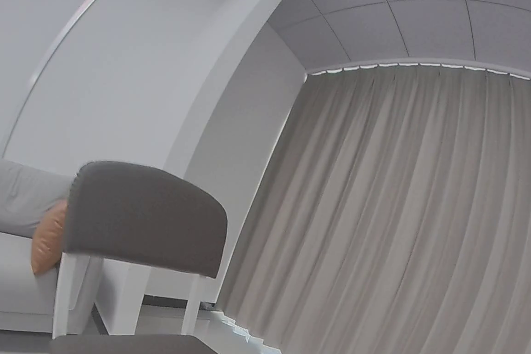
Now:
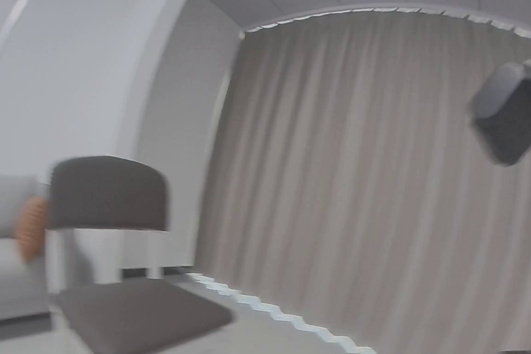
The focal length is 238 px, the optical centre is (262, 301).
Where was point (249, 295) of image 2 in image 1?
[272, 347]
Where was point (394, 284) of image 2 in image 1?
out of view
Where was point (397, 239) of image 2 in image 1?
[449, 315]
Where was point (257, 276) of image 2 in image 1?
[288, 329]
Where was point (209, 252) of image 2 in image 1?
[239, 294]
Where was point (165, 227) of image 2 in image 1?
[216, 273]
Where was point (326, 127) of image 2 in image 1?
[387, 183]
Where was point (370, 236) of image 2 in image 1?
[420, 307]
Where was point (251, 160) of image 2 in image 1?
[300, 205]
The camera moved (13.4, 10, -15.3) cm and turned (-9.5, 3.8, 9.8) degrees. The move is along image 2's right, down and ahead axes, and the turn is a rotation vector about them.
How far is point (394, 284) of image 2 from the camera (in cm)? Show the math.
Same point in image 1: out of view, so can't triangulate
Depth by eye ≈ 143.5 cm
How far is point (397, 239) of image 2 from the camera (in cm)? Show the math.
Same point in image 1: (449, 315)
Lens distortion: too large to triangulate
Depth by eye ≈ 138.6 cm
